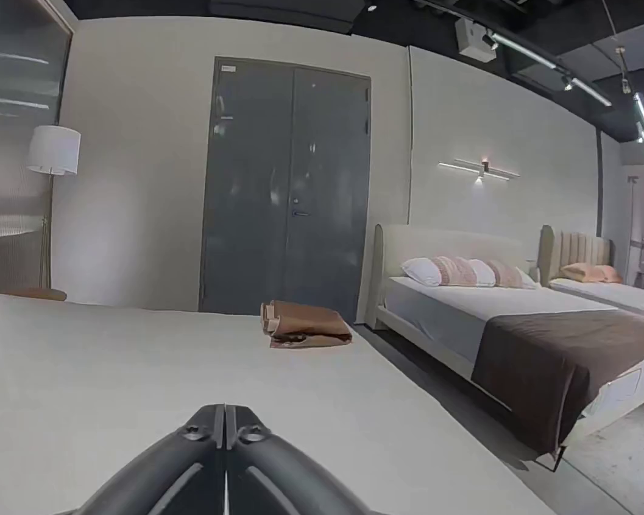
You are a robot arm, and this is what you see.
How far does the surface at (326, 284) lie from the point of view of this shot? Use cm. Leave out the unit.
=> 313.6
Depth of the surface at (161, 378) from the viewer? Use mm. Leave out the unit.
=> 712
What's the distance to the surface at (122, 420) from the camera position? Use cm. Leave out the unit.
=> 51.3
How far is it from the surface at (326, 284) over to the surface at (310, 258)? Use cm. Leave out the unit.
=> 28.8
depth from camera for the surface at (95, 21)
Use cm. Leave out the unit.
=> 221.7
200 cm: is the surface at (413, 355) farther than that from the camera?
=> Yes.
